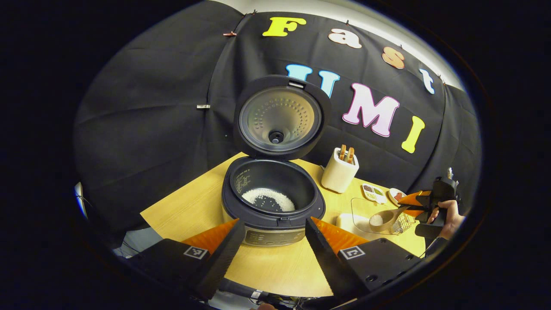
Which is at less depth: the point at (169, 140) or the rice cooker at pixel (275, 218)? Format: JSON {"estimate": "rice cooker at pixel (275, 218)"}
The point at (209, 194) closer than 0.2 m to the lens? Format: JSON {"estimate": false}
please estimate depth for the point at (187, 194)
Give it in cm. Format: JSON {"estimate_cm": 37.7}
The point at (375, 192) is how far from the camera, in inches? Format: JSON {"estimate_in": 23.5}
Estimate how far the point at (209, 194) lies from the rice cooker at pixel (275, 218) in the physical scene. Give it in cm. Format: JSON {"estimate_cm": 29.3}
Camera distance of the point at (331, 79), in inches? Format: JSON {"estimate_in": 25.8}
